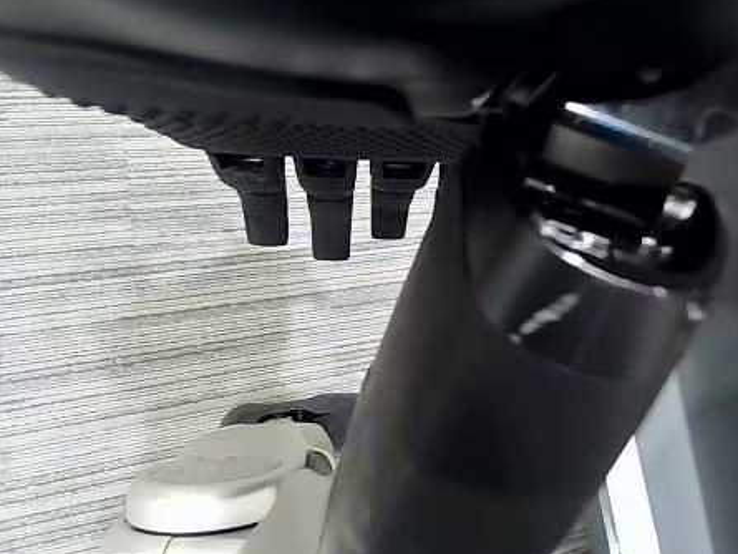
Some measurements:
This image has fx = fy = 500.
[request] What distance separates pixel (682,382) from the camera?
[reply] 49.5 cm
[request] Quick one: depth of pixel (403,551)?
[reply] 8.9 cm
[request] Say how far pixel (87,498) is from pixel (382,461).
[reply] 56.9 cm
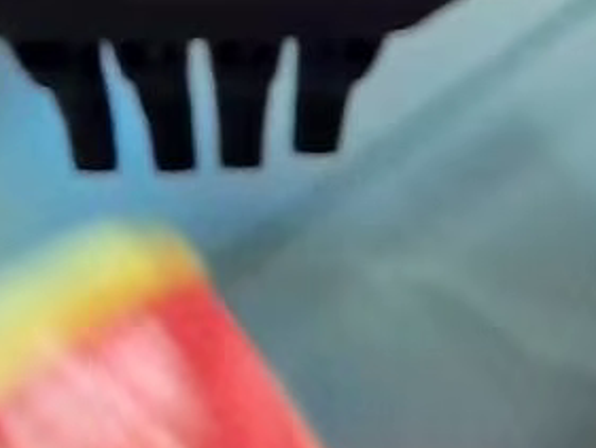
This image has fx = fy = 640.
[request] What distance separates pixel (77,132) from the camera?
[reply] 11.7 cm
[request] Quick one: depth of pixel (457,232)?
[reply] 25.6 cm
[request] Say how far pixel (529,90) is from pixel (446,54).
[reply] 3.5 cm
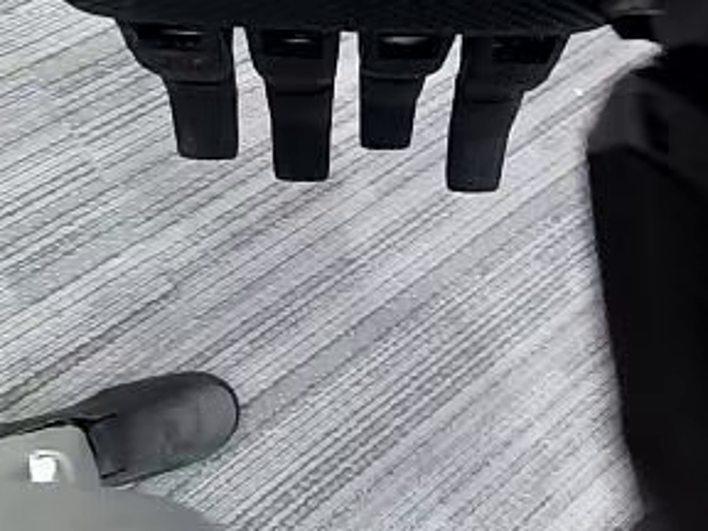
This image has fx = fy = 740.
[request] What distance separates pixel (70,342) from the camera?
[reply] 55.3 cm
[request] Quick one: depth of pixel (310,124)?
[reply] 17.1 cm
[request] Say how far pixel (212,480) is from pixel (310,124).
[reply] 46.6 cm
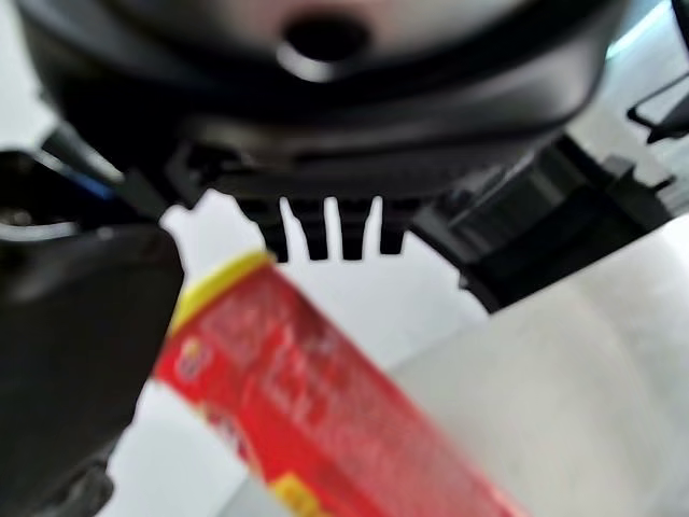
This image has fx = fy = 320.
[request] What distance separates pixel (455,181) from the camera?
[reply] 7.1 cm
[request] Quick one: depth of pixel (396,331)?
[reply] 101.3 cm
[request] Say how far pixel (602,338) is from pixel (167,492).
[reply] 67.8 cm
